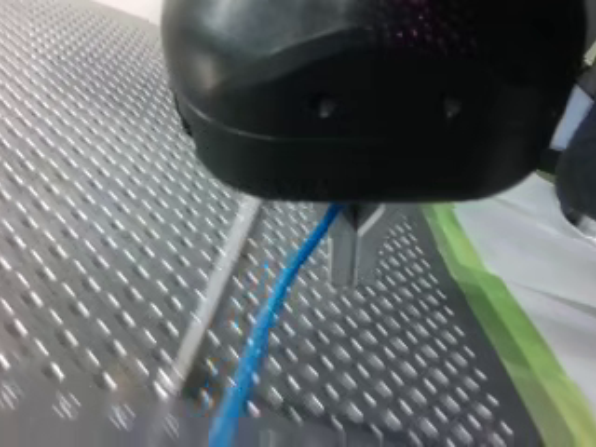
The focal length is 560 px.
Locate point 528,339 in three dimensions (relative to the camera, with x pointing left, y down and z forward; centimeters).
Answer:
(-15.8, 8.0, 38.5)

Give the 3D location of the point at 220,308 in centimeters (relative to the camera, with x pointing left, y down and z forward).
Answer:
(4.0, 4.4, 29.2)

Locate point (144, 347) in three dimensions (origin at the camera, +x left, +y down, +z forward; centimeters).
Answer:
(6.7, 5.4, 24.9)

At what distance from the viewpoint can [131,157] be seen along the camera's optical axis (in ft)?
1.33

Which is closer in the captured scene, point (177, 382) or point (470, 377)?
point (177, 382)

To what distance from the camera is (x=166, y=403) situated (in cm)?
22.6

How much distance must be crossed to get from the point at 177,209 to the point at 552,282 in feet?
1.11

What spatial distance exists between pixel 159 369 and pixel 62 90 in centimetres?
31.1

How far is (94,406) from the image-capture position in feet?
0.70

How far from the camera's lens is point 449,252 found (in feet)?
1.54

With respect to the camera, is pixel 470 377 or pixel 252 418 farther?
pixel 470 377

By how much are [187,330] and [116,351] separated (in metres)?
0.04

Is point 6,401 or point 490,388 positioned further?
point 490,388

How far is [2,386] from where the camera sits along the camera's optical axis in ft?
0.68

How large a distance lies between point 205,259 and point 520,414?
0.643ft

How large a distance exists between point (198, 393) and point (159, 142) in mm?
259

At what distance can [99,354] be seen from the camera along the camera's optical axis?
236mm

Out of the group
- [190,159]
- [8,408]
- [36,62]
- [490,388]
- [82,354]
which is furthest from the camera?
[36,62]

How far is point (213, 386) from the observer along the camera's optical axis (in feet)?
0.80

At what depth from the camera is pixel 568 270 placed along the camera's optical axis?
551mm

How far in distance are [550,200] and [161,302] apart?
0.70 meters

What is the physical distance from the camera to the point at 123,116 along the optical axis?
466 millimetres

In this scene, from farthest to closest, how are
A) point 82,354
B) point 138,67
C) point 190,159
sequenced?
1. point 138,67
2. point 190,159
3. point 82,354
